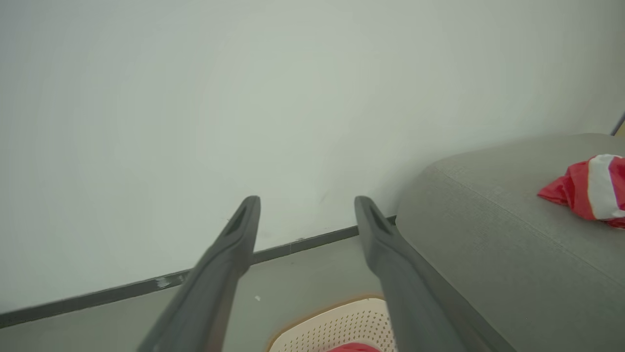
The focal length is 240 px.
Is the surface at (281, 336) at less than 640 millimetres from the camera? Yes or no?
yes
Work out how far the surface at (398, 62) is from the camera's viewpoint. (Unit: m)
about 0.536 metres
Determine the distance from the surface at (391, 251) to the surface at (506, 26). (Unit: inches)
about 31.9 inches
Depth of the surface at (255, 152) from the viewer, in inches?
about 20.5 inches
